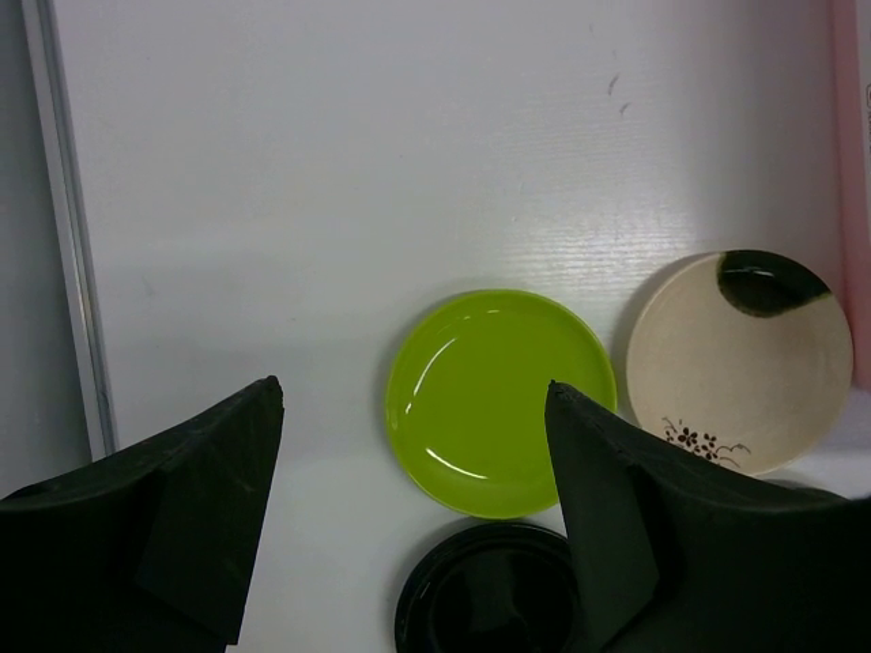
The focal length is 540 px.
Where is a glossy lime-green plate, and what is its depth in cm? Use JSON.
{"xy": [477, 366], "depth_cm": 35.4}
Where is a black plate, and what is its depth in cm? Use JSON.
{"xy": [494, 588], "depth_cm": 36.4}
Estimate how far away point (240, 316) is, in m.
0.353
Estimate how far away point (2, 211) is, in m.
0.379
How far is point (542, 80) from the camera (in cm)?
34.1
